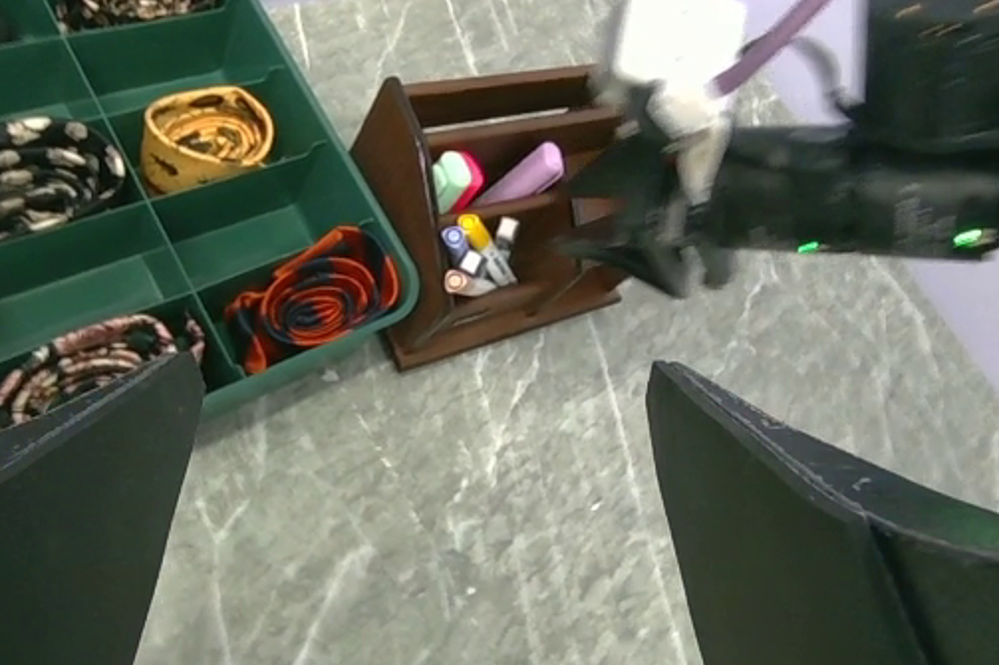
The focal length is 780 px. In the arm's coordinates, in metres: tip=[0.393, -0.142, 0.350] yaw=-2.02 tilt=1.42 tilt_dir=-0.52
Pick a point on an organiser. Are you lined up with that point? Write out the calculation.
Organiser: at (171, 257)
Going straight down, the gripper lands at: (208, 599)
Error right in the image ≈ -0.054 m
Error up in the image ≈ 0.164 m
Image right, in the arm's axes = (cos(yaw), sin(yaw)) = (cos(-2.02), sin(-2.02)) = (-0.434, -0.901)
Image up, in the arm's axes = (-sin(yaw), cos(yaw)) = (0.901, -0.434)
Move = error right * image right + error up * image up = -0.054 * (-0.434, -0.901) + 0.164 * (0.901, -0.434) = (0.171, -0.023) m
Target = tip + move = (0.393, -0.142) + (0.171, -0.023) = (0.564, -0.165) m
Length of the move = sqrt(0.171^2 + (-0.023)^2) = 0.173 m
Lined up (within 0.02 m)? 0.173 >= 0.02, so no
